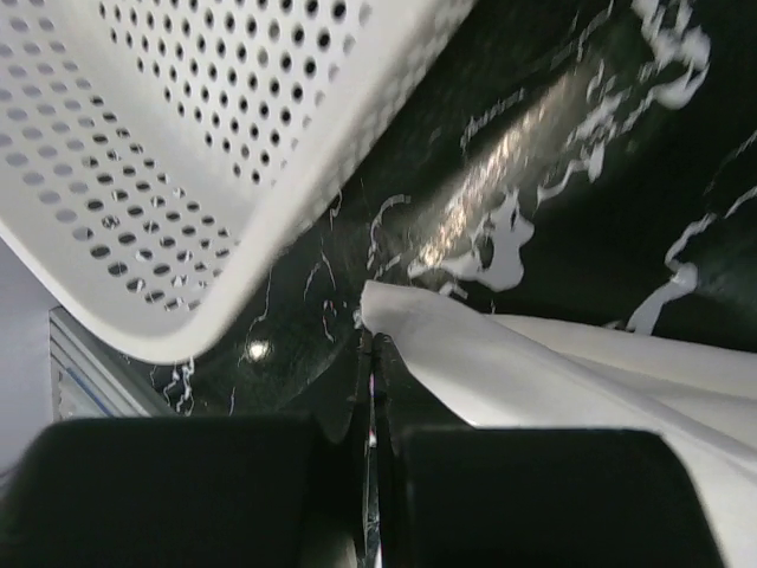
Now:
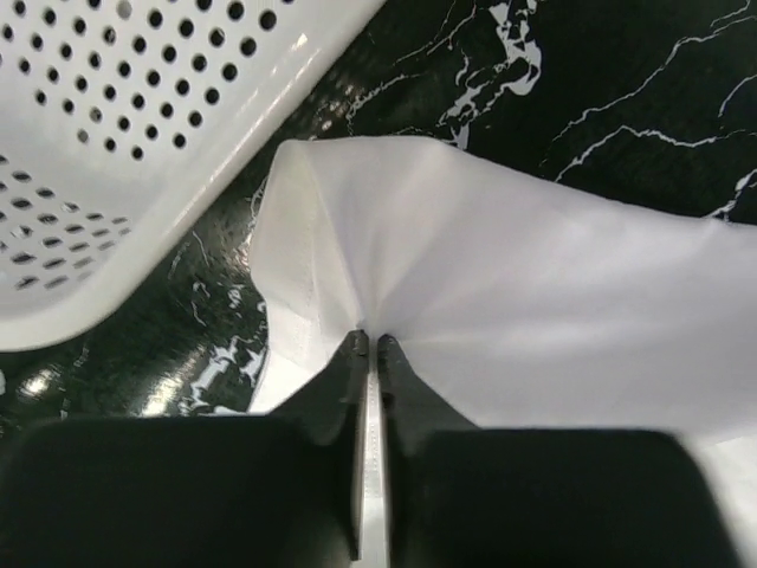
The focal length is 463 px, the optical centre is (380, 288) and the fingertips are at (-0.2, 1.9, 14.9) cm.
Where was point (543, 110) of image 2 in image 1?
[710, 116]
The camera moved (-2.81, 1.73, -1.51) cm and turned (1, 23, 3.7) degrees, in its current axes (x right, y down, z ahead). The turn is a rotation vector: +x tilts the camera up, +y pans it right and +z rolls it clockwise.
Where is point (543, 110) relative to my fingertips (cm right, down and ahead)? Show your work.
In image 1: (710, 116)
Lens distortion: small
Corrected for the turn = (710, 116) rotated by (-1, -23, -3.7) degrees = (473, 140)
Disparity in x = 473 - 543 = -70 px
Pixels from centre = 473 - 380 = 93 px
Depth = (focal length * move right - pixels from centre * move ahead) / disparity = (463 * (-2.81) - 93 * (-1.51)) / (-70) = (-1301.03 - (-140.43)) / (-70) = -1160.6 / (-70) = 16.6 cm
Right of the camera = (x - centre x) * depth / focal length = (543 - 380) * 16.6 / 463 = 5.8 cm
Down from the camera = (y - centre y) * depth / focal length = (110 - 288) * 16.6 / 463 = -6.4 cm
From the fingertips = (right, down, depth) - fingertips = (5.8, -6.4, 16.6) - (-0.2, 1.9, 14.9) = (6.0, -8.3, 1.7) cm
If I closed now, would that point be between the fingertips? no
